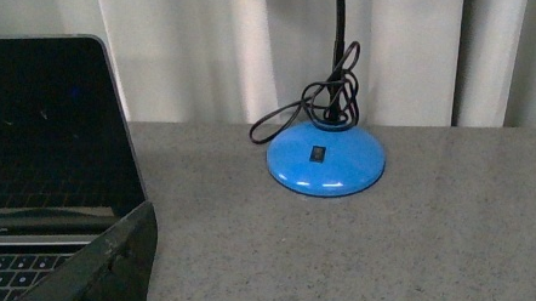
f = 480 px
### The laptop @ column 45, row 204, left of the hand or right of it?
A. right
B. left
B

### Ignoring left-right and up-down, how far ahead of the fingers along the gripper's pointing direction is the laptop @ column 45, row 204?
A. 26.6 centimetres
B. 13.2 centimetres
A

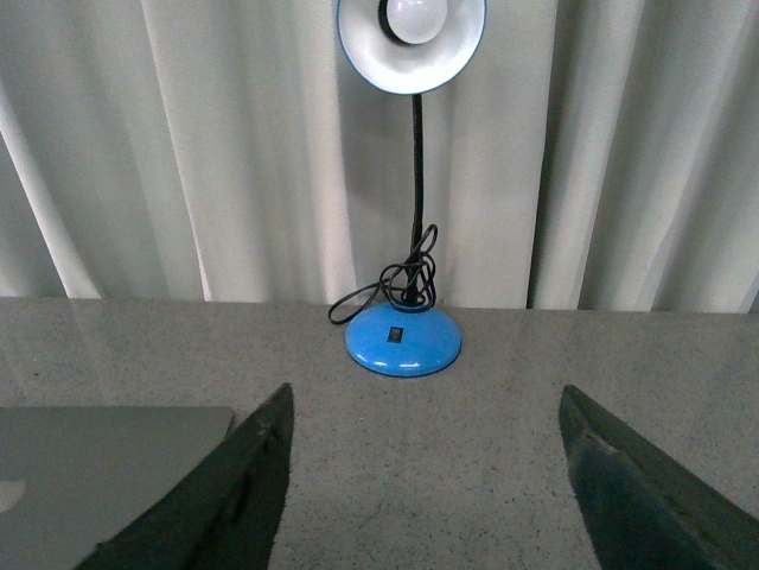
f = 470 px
### The laptop @ column 83, row 469, left of the hand or right of it?
A. right
B. left
B

### Ignoring left-right and up-down, how far ahead of the fingers along the gripper's pointing direction is the laptop @ column 83, row 469?
A. 33.2 centimetres
B. 19.2 centimetres
C. 57.2 centimetres
D. 11.2 centimetres
B

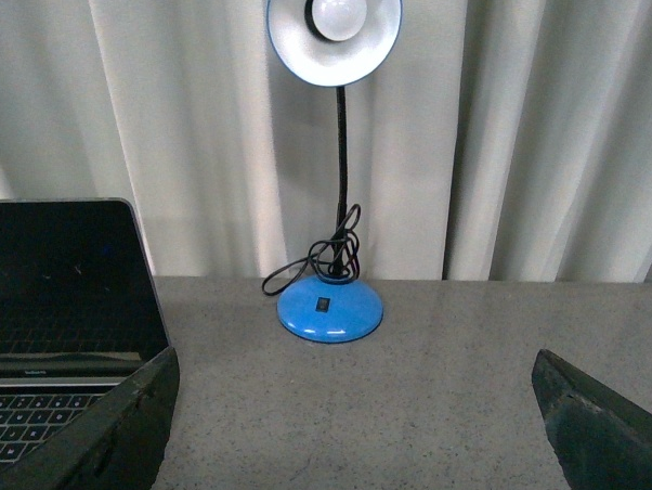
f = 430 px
### The laptop @ column 96, row 309, left of the hand or right of it?
A. left
B. right
A

### Ignoring left-right and up-down, how far ahead of the fingers along the gripper's pointing direction is the laptop @ column 96, row 309?
A. 27.5 centimetres
B. 242.0 centimetres
C. 56.7 centimetres
D. 117.2 centimetres
A

